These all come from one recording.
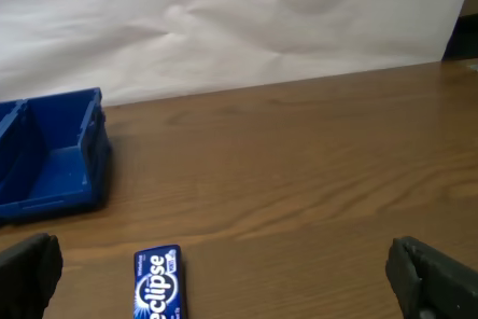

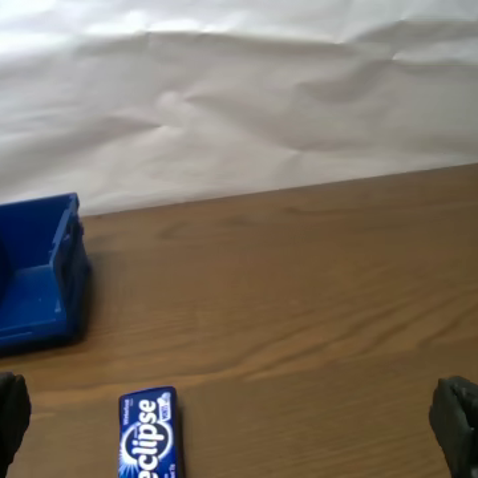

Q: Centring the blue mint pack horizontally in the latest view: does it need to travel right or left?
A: Right
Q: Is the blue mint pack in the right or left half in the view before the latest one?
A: Left
